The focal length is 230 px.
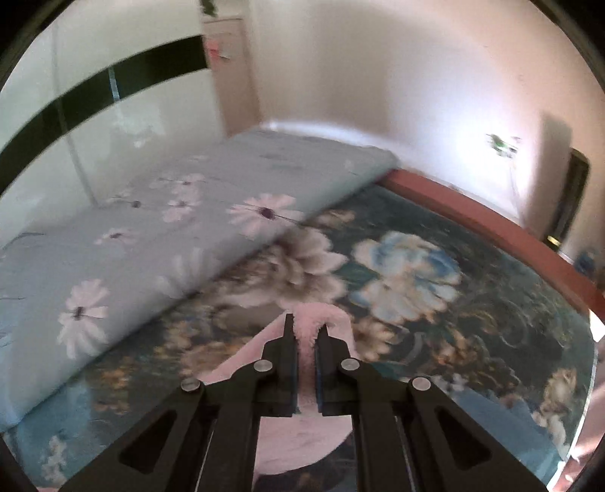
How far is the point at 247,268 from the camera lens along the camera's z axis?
1.316 ft

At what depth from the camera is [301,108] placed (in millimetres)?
2091

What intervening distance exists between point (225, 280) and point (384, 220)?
1.068 feet

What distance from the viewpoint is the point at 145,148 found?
3.599ft

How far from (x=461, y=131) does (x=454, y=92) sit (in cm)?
25.7

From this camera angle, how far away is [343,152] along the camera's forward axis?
540 mm

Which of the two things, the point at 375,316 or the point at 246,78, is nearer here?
the point at 375,316

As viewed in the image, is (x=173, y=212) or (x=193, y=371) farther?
(x=173, y=212)

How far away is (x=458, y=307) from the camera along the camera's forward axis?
0.899ft

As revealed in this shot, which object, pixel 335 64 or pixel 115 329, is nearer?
pixel 115 329

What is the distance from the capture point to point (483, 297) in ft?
0.890

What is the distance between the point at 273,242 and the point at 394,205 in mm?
272

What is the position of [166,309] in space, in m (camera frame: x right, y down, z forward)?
(-0.246, 0.090, 0.365)

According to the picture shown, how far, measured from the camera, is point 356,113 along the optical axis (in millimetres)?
1630

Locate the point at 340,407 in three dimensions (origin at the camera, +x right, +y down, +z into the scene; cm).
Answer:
(1.3, 5.0, 6.7)

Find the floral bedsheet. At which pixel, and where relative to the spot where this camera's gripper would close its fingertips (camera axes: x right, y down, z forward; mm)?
(435, 288), offset (201, 6, 177)

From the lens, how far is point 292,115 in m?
2.258

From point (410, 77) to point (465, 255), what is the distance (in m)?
1.487
